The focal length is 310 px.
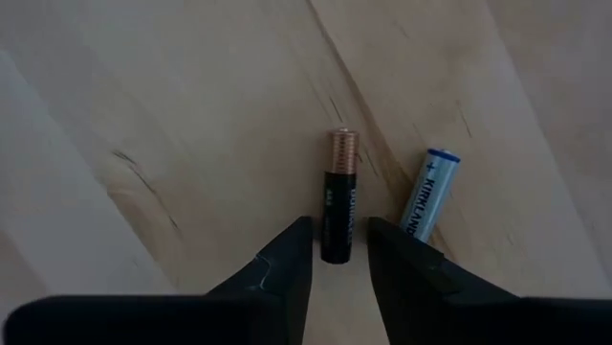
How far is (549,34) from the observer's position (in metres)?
0.095

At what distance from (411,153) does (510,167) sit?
0.110 feet

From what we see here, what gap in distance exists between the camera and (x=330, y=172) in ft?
0.325

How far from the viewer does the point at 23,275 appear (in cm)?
11.2

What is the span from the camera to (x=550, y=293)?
0.365ft

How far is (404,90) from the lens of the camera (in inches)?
3.88

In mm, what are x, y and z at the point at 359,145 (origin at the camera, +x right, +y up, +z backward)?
(16, 9, -102)

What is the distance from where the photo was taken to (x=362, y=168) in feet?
0.339

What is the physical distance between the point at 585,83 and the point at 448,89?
0.143ft

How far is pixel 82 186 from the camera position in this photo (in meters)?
0.106

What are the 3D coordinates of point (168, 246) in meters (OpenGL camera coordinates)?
(-0.049, -0.026, -0.109)

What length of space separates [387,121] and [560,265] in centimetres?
8.1

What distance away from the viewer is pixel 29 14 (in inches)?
3.75

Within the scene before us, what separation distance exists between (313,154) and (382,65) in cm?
3.5
